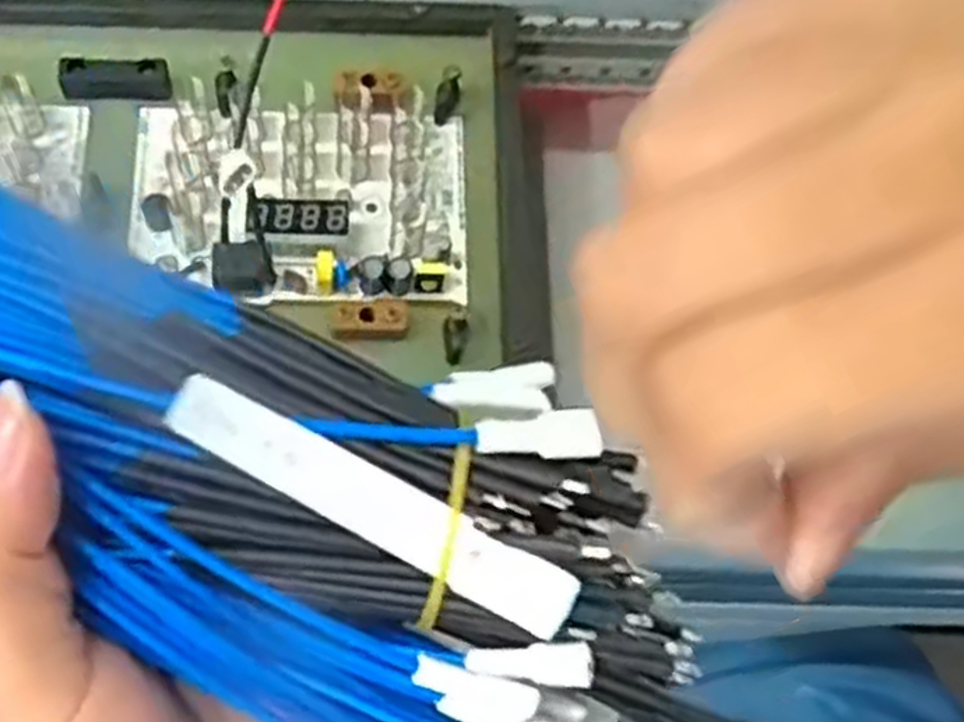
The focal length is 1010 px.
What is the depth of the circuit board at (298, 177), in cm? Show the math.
Edges: (133, 185), (465, 185)
Real size ≈ 13.4 cm
Size in pixels = 465 - 133 = 332 px
Distance from the camera = focal length × real size / size in pixels = 1010 × 13.4 / 332 = 40.8 cm
